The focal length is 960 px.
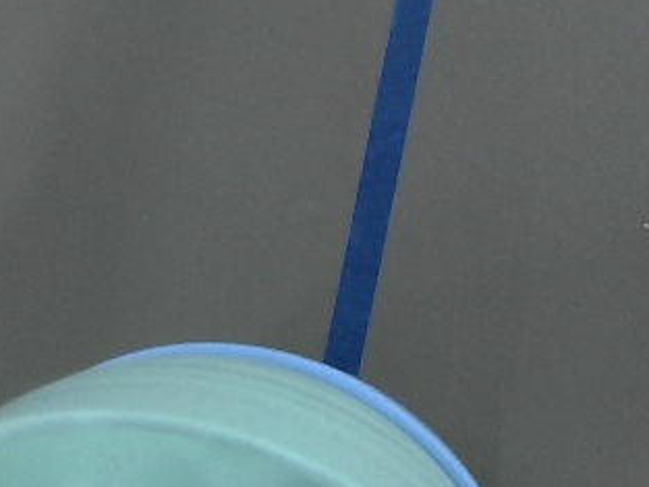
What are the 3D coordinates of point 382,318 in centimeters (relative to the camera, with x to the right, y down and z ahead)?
(1.5, 1.9, 25.1)

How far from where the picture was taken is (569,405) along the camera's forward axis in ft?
0.791

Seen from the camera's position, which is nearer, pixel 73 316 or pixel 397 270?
pixel 397 270

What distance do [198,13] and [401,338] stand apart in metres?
0.104

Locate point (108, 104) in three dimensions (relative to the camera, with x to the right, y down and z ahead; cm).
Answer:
(-6.0, -3.9, 26.7)

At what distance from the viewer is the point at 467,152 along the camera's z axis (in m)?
0.245

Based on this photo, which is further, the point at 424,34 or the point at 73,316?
the point at 73,316

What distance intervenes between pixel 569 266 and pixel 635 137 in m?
0.037

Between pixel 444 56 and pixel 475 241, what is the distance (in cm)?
4.9

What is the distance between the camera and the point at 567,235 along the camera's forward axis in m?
0.240

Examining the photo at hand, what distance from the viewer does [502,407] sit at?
245mm

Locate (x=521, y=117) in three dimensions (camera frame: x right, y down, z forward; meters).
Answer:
(0.051, -0.032, 0.242)

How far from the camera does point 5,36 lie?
0.274 metres

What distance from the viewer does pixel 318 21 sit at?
253 mm

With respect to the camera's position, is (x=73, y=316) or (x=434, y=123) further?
(x=73, y=316)

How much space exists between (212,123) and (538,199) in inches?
3.52

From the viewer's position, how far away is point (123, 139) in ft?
0.873

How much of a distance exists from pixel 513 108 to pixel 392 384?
7.8 centimetres

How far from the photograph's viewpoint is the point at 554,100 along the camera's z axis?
0.240 m

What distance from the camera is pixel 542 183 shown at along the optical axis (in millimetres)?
241
